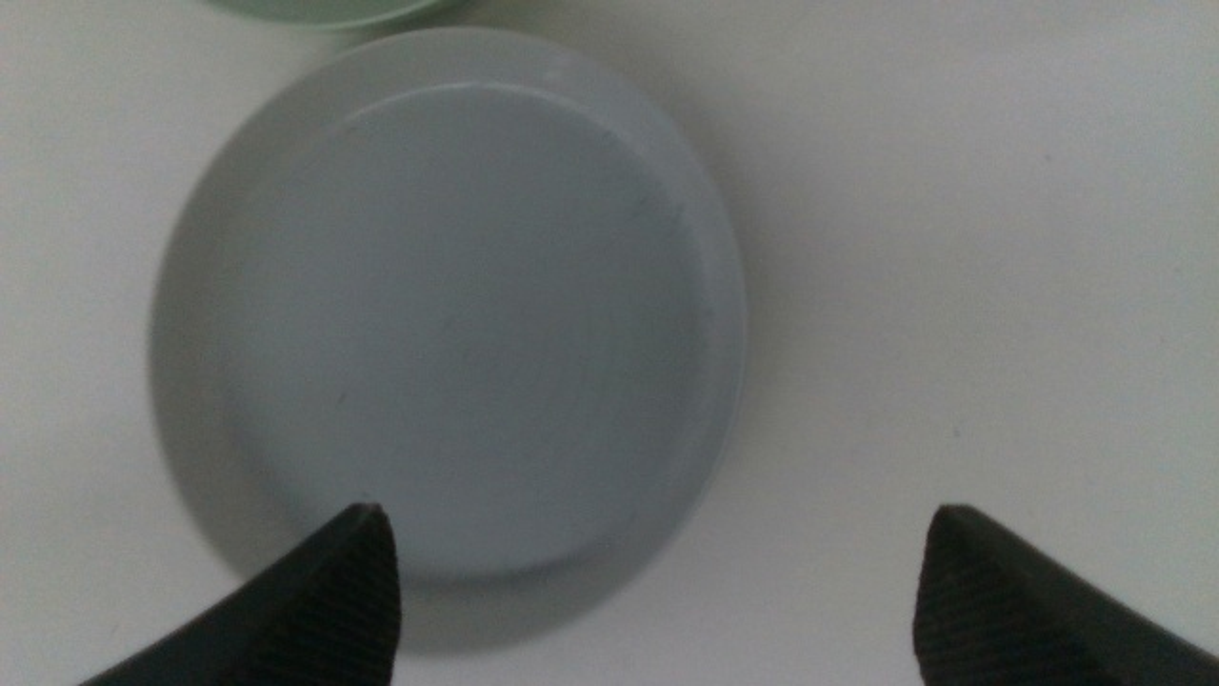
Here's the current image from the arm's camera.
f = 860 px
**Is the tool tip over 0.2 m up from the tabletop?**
No.

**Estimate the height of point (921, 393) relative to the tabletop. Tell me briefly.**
Measured up from the tabletop, point (921, 393) is at 0.000 m.

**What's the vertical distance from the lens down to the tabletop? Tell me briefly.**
The lens's height over the tabletop is 0.270 m.

